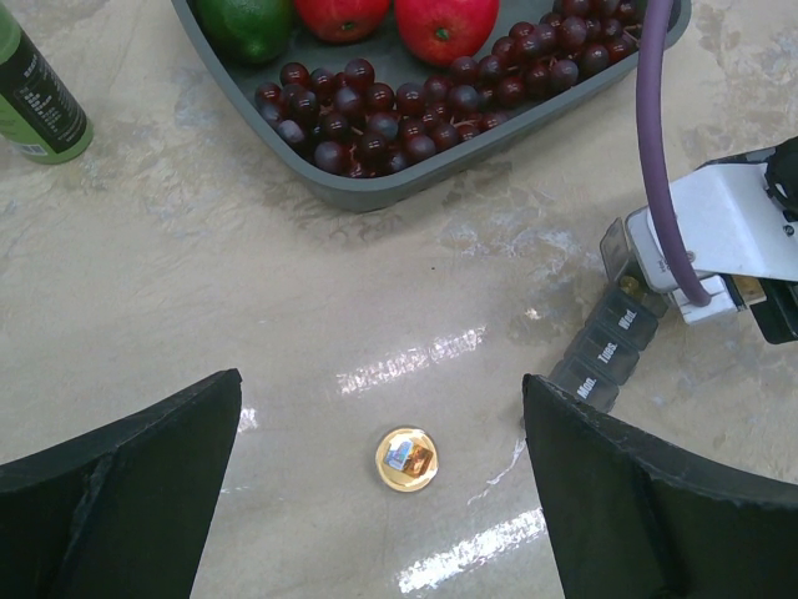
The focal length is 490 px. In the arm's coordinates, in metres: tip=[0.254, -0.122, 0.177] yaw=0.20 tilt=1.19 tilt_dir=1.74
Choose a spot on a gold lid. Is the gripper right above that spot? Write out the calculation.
Gold lid: at (405, 452)
Going straight down, the gripper lands at: (367, 432)
Gap right in the image: about 0.023 m
Gap up in the image: about -0.013 m
Image right, in the arm's axes = (cos(yaw), sin(yaw)) = (cos(0.20), sin(0.20)) = (0.980, 0.199)
Image up, in the arm's axes = (-sin(yaw), cos(yaw)) = (-0.199, 0.980)
Move = gap right * image right + gap up * image up = 0.023 * (0.980, 0.199) + (-0.013) * (-0.199, 0.980) = (0.025, -0.008) m
Goal = tip + move = (0.254, -0.122) + (0.025, -0.008) = (0.279, -0.130) m
Length of the move = sqrt(0.025^2 + (-0.008)^2) = 0.026 m
Lined up (within 0.02 m)? 0.026 >= 0.02, so no
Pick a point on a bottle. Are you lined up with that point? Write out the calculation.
Bottle: at (43, 121)
Going straight down, the gripper lands at: (367, 432)
Gap right in the image: about -0.207 m
Gap up in the image: about 0.180 m
Image right, in the arm's axes = (cos(yaw), sin(yaw)) = (cos(0.20), sin(0.20)) = (0.980, 0.199)
Image up, in the arm's axes = (-sin(yaw), cos(yaw)) = (-0.199, 0.980)
Move = gap right * image right + gap up * image up = -0.207 * (0.980, 0.199) + 0.180 * (-0.199, 0.980) = (-0.239, 0.135) m
Goal = tip + move = (0.254, -0.122) + (-0.239, 0.135) = (0.015, 0.013) m
Length of the move = sqrt((-0.239)^2 + 0.135^2) = 0.274 m
Lined up (within 0.02 m)? 0.274 >= 0.02, so no
